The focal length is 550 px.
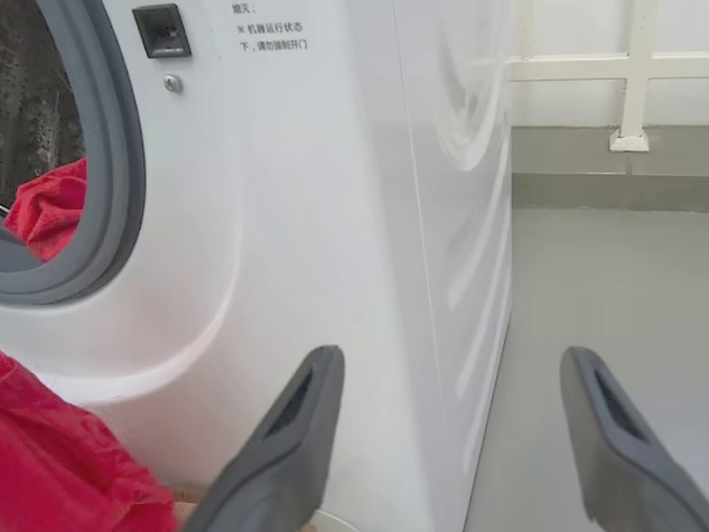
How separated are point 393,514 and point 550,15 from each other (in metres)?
0.840

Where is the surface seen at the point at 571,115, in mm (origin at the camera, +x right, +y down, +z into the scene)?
(402, -281, 971)

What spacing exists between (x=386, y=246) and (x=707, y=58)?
83.7 cm

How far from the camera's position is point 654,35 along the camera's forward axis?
0.848m

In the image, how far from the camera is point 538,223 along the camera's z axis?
2.889 feet

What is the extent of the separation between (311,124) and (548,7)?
0.827m

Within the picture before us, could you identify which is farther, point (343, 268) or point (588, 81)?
point (588, 81)

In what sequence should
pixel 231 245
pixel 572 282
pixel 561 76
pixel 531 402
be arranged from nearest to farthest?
pixel 231 245, pixel 531 402, pixel 572 282, pixel 561 76

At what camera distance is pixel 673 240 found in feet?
2.547

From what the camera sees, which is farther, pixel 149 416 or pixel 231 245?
pixel 149 416

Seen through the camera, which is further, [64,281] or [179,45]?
[64,281]

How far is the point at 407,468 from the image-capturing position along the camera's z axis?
33.3cm

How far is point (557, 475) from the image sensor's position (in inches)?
20.00

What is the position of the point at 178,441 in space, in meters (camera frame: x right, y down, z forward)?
(-0.122, 0.123, 0.400)

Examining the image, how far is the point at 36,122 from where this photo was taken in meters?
0.636

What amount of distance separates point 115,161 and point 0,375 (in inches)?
4.87

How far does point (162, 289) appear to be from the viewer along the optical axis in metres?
0.342

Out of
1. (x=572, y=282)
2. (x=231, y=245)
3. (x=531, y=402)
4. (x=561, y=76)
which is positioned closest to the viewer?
(x=231, y=245)

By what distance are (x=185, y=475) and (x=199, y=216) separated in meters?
0.228

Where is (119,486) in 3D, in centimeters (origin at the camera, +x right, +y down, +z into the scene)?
(-12.8, 12.1, 31.6)

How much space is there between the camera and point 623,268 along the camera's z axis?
29.29 inches

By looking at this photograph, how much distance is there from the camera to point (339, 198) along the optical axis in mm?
237

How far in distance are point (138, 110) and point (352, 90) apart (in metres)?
0.120
